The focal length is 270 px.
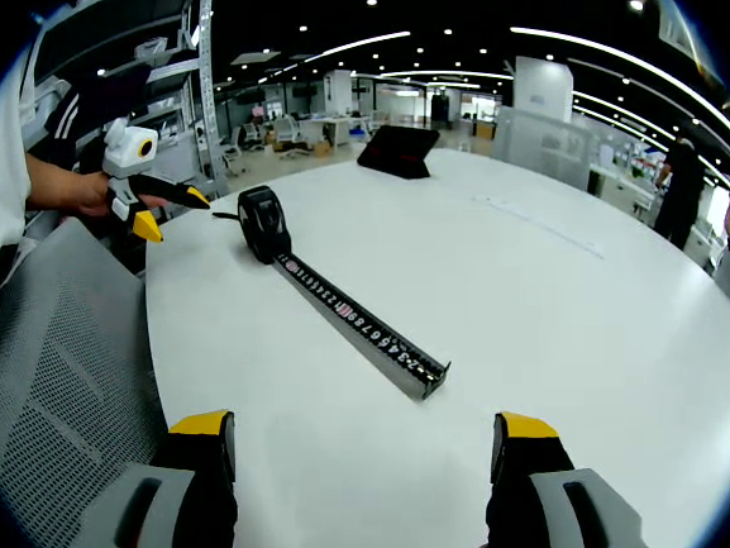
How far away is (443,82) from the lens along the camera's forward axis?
15.697 feet

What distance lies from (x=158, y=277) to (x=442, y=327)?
365 millimetres

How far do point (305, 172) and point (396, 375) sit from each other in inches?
22.90

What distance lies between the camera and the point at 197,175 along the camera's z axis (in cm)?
106.9

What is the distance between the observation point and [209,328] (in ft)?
0.728

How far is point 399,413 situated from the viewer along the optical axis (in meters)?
0.160

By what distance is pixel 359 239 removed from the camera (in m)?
0.342

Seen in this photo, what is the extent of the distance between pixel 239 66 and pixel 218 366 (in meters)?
6.192

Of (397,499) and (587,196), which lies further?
(587,196)

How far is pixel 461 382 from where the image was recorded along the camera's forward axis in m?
0.176

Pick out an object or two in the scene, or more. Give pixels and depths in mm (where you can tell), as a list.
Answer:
- dark tablet [399,151]: 626 mm
- black tape measure [262,222]: 289 mm
- mesh chair [57,341]

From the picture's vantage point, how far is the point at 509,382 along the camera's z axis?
17.2 centimetres

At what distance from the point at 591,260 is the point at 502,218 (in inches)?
6.64

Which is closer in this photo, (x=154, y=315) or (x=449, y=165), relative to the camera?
(x=154, y=315)

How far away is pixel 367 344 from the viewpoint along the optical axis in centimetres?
20.1

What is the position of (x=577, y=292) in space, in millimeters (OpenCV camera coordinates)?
(257, 21, 249)

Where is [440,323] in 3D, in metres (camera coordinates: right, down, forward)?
(0.066, 0.043, 0.225)

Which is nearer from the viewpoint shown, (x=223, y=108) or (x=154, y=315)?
(x=154, y=315)
